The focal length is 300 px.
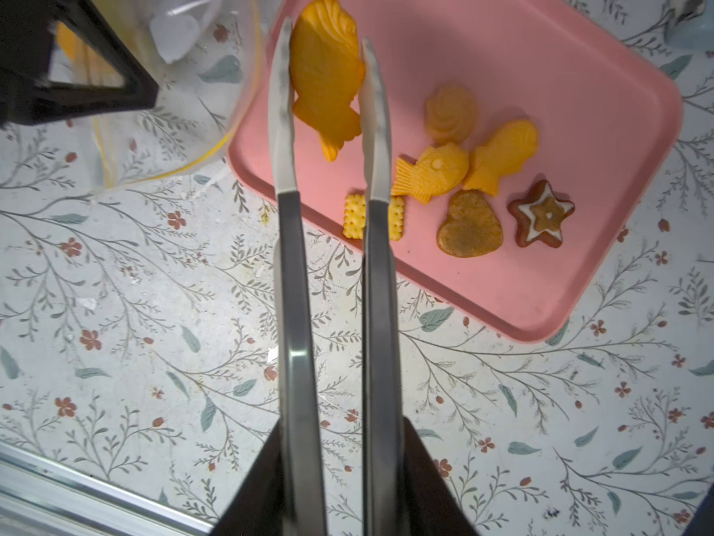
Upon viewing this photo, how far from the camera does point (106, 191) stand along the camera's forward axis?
0.231 m

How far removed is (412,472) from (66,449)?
0.349m

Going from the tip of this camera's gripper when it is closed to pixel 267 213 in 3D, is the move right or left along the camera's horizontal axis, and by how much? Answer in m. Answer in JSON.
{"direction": "left", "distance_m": 0.071}

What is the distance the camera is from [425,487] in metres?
0.066

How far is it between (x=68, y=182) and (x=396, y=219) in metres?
0.259

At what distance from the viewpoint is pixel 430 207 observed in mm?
247

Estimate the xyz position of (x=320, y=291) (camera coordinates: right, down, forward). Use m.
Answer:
(-0.032, 0.019, 0.254)

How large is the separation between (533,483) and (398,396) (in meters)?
0.321

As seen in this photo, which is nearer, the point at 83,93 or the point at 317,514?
the point at 317,514

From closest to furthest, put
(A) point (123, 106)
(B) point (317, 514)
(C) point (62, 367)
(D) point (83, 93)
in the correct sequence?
(B) point (317, 514) → (D) point (83, 93) → (A) point (123, 106) → (C) point (62, 367)

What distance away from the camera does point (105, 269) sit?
24.0cm

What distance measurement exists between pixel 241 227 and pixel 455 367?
216mm

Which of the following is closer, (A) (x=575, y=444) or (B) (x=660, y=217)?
(B) (x=660, y=217)

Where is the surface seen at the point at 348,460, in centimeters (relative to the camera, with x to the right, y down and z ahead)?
(-0.9, 16.5, 27.8)

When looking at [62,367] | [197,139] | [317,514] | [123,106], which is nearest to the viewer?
[317,514]

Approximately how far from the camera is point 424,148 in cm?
23.9

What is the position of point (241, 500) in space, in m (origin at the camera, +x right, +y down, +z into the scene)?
(-0.021, 0.040, 0.055)

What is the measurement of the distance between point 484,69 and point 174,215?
0.267 metres

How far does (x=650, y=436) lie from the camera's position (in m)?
0.293

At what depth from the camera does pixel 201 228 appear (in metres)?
0.240

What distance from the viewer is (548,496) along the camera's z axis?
296 mm

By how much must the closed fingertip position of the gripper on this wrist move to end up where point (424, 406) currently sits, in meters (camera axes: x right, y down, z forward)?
(0.063, 0.067, 0.179)

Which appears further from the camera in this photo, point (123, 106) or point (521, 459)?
point (521, 459)

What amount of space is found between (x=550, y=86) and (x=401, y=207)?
0.479 ft

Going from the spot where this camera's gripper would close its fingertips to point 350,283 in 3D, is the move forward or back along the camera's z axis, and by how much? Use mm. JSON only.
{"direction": "forward", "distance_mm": 159}

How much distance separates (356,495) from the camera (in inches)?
11.17

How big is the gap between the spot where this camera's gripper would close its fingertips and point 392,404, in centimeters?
3.8
